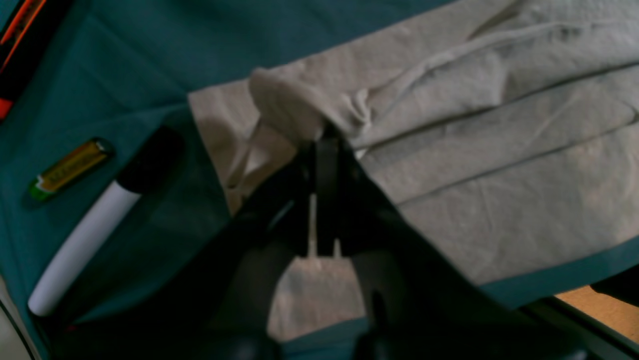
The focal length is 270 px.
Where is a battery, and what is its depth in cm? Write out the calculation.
Location: (70, 167)
Opposite edges: (31, 194), (108, 143)
Size in pixels = sqrt((108 - 31)^2 + (194 - 143)^2) = 92 px
Actual size: about 5.2 cm
Depth = focal length * actual size / size in pixels = 270 * 5.2 / 92 = 15.3 cm
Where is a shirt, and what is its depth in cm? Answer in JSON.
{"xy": [499, 149], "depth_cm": 17.4}
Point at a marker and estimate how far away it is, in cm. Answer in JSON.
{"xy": [85, 240], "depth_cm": 15.9}
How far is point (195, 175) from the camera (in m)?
0.17
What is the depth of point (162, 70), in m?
0.16
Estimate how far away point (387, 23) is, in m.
0.17
